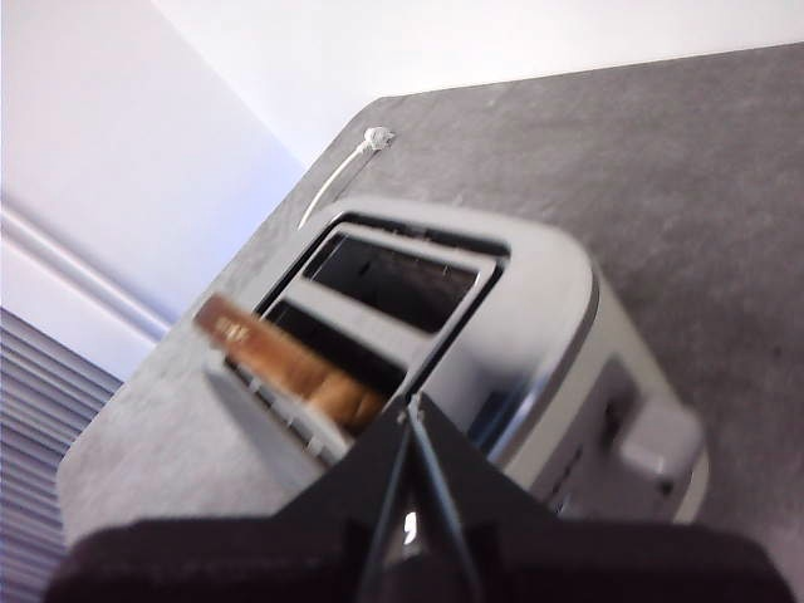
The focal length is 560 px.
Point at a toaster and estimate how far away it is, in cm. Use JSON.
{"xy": [484, 313], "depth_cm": 23.0}
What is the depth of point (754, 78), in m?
0.484
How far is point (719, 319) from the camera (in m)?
0.370
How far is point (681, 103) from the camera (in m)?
0.521
